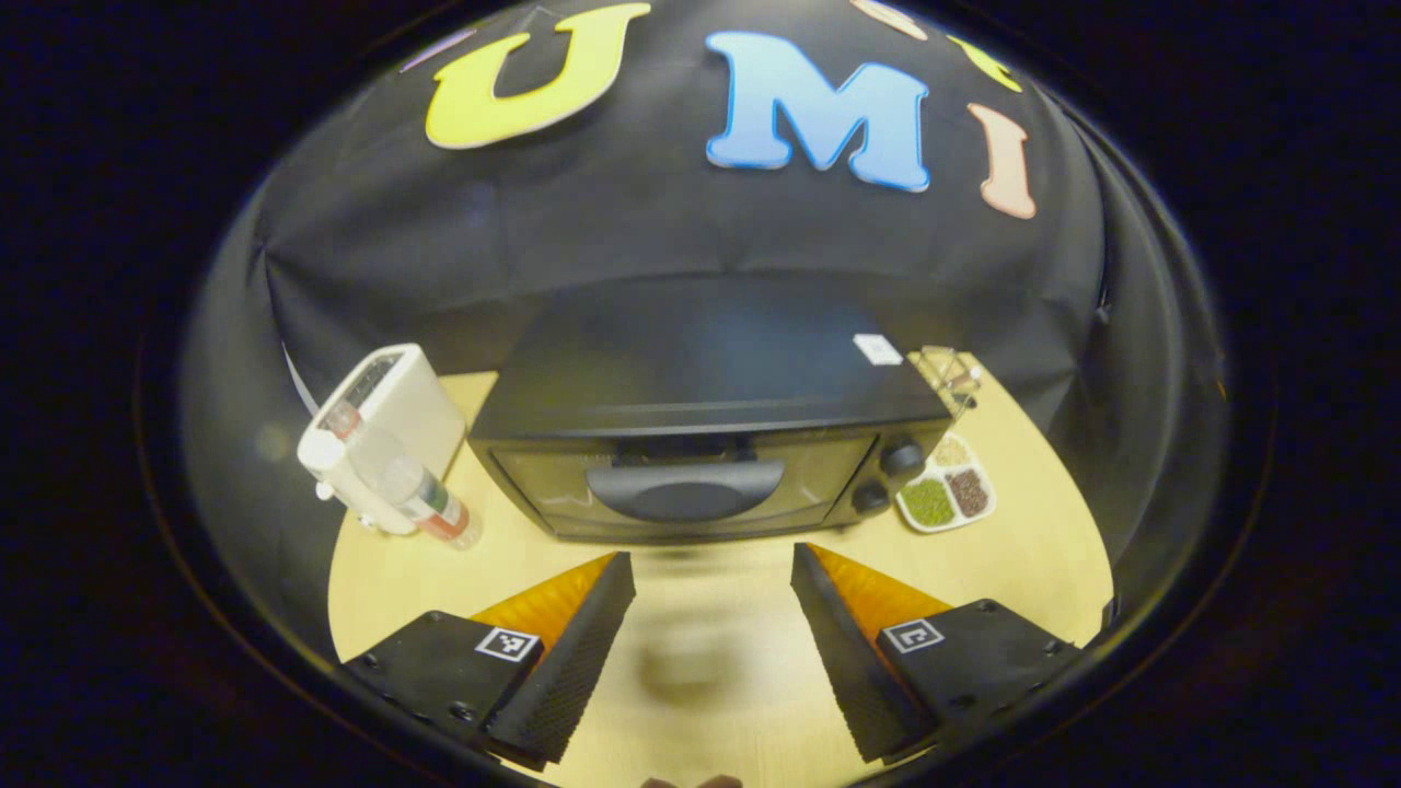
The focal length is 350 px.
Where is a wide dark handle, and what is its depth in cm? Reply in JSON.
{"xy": [639, 496], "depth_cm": 17.4}
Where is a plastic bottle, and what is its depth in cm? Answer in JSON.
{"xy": [420, 499], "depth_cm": 21.9}
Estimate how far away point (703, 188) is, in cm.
38.5
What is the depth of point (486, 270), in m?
0.42
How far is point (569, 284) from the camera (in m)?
0.46
